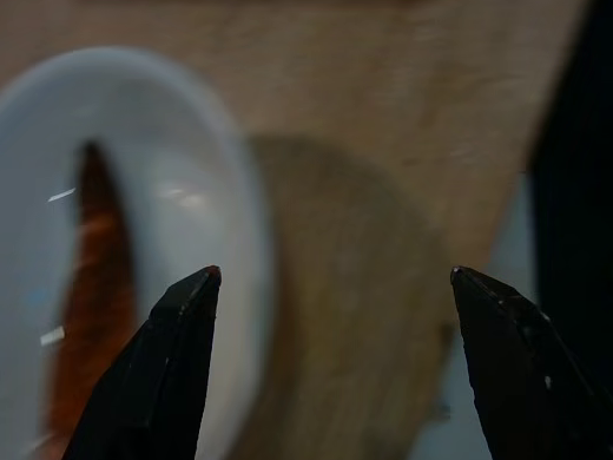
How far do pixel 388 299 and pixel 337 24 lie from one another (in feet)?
0.323

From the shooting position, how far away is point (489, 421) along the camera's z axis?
86 millimetres

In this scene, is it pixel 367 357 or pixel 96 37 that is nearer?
pixel 367 357

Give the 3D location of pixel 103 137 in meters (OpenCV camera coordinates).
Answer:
(-0.078, -0.035, 0.177)

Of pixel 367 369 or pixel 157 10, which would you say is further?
pixel 157 10

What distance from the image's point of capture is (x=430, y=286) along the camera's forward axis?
0.464 feet

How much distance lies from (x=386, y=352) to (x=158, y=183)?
0.325 ft

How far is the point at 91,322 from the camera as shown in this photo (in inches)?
5.85

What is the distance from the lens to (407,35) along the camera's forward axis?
0.516 ft

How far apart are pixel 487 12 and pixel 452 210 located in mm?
65

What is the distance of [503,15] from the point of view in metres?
0.146

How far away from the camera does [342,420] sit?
0.468 feet

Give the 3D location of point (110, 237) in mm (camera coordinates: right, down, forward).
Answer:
(-66, 3, 157)

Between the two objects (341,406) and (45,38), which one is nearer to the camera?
(341,406)

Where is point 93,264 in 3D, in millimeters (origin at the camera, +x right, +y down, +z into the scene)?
(-72, 12, 157)

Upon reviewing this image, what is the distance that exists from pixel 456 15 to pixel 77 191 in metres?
0.137

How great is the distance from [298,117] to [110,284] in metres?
0.087

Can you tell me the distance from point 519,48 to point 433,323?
8.8 cm

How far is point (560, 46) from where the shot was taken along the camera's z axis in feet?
0.459

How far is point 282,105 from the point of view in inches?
6.75

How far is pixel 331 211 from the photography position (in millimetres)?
156
